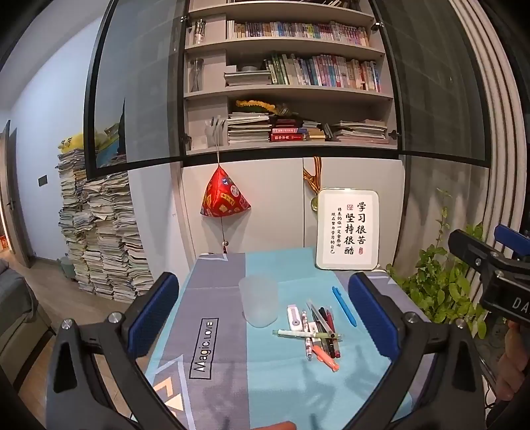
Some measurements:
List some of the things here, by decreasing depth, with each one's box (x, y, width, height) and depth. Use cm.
book: [282, 54, 16, 31]; 83.5 cm
book: [291, 54, 13, 31]; 82.9 cm
stack of papers: [227, 112, 45, 33]; 82.6 cm
stack of papers: [105, 172, 49, 123]; 82.1 cm
book: [272, 53, 13, 32]; 81.8 cm
book: [270, 134, 35, 8]; 80.5 cm
book: [271, 127, 37, 7]; 79.6 cm
frosted plastic cup: [239, 276, 40, 52]; 35.4 cm
orange marker: [312, 345, 27, 27]; 29.0 cm

